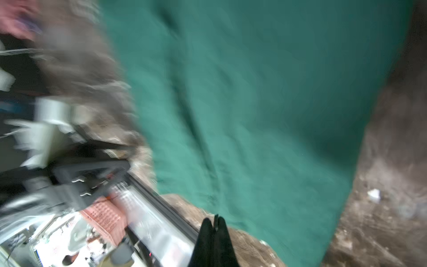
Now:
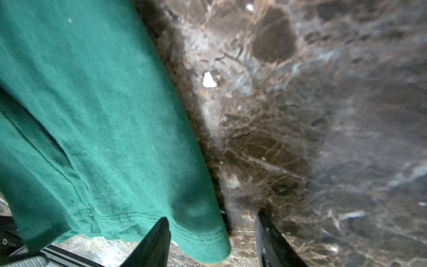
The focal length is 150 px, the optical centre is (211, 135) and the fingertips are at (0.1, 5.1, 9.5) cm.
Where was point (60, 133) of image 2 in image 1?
[222, 157]
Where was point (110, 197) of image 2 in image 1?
[234, 201]
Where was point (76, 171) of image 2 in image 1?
[218, 178]
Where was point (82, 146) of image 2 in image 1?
[234, 170]
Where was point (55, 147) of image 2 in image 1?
[209, 159]
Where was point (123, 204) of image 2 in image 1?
[241, 208]
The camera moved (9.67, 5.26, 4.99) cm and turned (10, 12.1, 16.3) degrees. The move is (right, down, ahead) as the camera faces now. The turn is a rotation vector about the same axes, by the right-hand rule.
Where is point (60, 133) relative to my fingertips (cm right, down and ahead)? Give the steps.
In image 1: (222, 157)
Lens distortion: small
Without the rotation = (222, 157) rotated by (-10, -12.1, -16.3) degrees = (200, 185)
Shift in x = 200 − 60 = 140 px
Pixels from centre = 200 − 211 = -11 px
Depth = (focal length × move right − pixels from centre × move ahead) ÷ shift = (150 × 9.67 − (-11) × 4.99) ÷ 140 = (1450.5 − (-54.89)) ÷ 140 = 1505.39 ÷ 140 = 10.8 cm
Right of the camera = (x − centre x) × depth ÷ focal length = (60 − 211) × 10.8 ÷ 150 = -10.9 cm
Down from the camera = (y − centre y) × depth ÷ focal length = (133 − 135) × 10.8 ÷ 150 = -0.1 cm
From the fingertips = (right, down, depth) − fingertips = (-10.9, -0.1, 10.8) − (0.1, 5.1, 9.5) = (-11.0, -5.2, 1.3) cm
Between the fingers? no
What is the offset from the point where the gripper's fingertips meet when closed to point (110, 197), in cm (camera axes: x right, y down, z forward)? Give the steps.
In image 1: (234, 201)
Lens distortion: small
Without the rotation = (234, 201) rotated by (-10, -12.1, -16.3) degrees = (226, 227)
Shift in x = 226 − 110 = 116 px
Pixels from centre = 226 − 211 = 15 px
Depth = (focal length × move right − pixels from centre × move ahead) ÷ shift = (150 × 9.67 − 15 × 4.99) ÷ 116 = (1450.5 − 74.85) ÷ 116 = 1375.65 ÷ 116 = 11.9 cm
Right of the camera ≈ -8.0 cm
Down from the camera ≈ 4.6 cm
From the fingertips = (right, down, depth) − fingertips = (-8.0, 4.6, 11.9) − (0.1, 5.1, 9.5) = (-8.1, -0.5, 2.4) cm
Between the fingers? no
